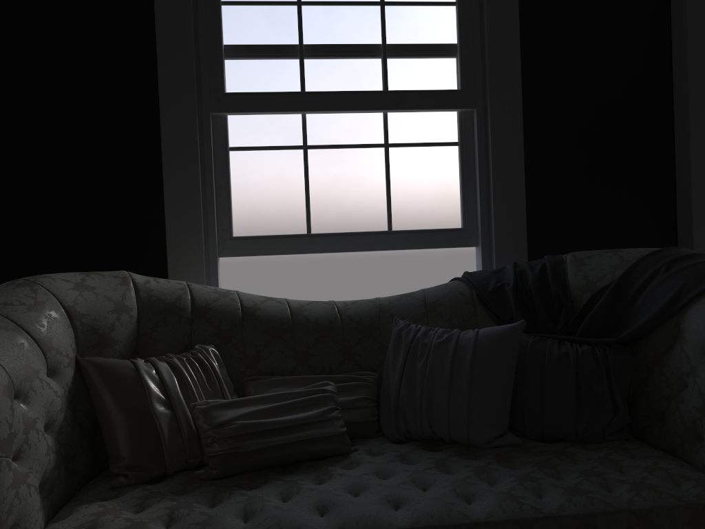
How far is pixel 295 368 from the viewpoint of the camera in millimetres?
2490

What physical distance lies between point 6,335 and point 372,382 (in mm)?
1288

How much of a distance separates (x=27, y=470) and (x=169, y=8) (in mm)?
2251

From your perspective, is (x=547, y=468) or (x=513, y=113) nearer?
(x=547, y=468)

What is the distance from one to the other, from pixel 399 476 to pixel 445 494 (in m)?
0.20

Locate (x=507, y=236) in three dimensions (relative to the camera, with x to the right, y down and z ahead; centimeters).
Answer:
(81, -21, 319)

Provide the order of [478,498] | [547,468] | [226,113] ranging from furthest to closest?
[226,113], [547,468], [478,498]

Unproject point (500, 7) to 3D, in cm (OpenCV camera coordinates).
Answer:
(76, -139, 316)

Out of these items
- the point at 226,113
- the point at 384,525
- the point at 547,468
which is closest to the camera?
the point at 384,525

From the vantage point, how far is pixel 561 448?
211 cm

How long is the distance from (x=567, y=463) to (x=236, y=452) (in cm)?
107

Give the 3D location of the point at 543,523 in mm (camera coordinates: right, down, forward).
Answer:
(517, 667, 1652)

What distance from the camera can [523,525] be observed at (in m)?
1.65

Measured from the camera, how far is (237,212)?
3.14 meters

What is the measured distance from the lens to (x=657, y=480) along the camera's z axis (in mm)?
1804

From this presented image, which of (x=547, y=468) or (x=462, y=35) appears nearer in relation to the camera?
(x=547, y=468)

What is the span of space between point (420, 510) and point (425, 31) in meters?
2.44

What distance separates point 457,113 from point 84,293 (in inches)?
81.4

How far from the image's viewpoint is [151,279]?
2.53 meters

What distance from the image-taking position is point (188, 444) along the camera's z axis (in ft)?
6.70

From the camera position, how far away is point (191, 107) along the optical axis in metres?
3.00

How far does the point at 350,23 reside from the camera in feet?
10.3

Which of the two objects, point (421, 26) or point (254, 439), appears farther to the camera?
point (421, 26)
